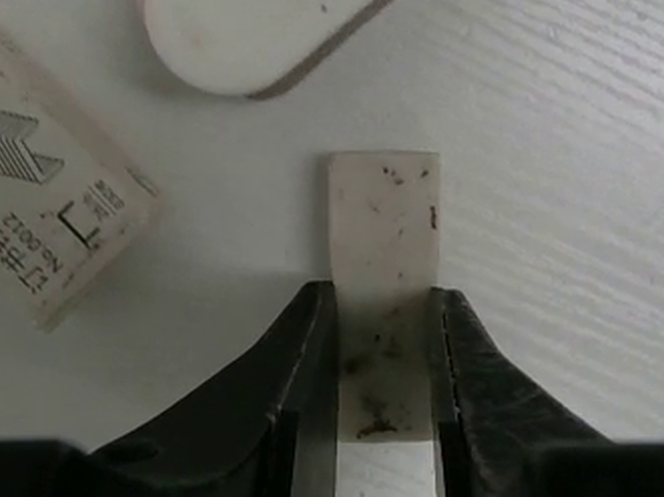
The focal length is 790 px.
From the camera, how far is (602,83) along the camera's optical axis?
150mm

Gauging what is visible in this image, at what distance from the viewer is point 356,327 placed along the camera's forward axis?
11.9cm

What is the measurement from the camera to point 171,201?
0.156 metres

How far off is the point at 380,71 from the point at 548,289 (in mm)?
56

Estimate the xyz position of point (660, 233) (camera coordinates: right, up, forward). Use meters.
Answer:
(0.068, 0.003, 0.155)

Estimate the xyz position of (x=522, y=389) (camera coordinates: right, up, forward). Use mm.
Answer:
(23, -17, 92)

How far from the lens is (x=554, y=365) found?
16.0 cm

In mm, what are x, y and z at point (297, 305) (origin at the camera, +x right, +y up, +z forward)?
(-5, -9, 132)

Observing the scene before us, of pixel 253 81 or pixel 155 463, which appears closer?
pixel 155 463

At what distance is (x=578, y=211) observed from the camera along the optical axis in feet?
0.508

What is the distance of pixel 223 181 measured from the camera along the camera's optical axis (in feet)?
0.508

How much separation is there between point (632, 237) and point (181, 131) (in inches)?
3.64

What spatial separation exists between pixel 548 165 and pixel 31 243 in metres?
0.097

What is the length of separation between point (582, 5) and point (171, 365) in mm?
108

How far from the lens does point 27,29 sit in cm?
15.0

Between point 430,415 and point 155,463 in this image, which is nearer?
point 155,463

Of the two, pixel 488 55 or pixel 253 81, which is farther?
pixel 488 55

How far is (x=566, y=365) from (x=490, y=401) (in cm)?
7.8

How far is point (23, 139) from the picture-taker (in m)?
0.139

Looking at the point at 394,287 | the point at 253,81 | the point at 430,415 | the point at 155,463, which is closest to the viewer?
the point at 155,463

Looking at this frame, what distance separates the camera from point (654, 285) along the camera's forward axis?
157 mm

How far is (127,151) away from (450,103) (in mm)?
63

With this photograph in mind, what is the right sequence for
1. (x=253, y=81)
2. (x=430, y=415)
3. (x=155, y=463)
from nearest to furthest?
(x=155, y=463) → (x=430, y=415) → (x=253, y=81)
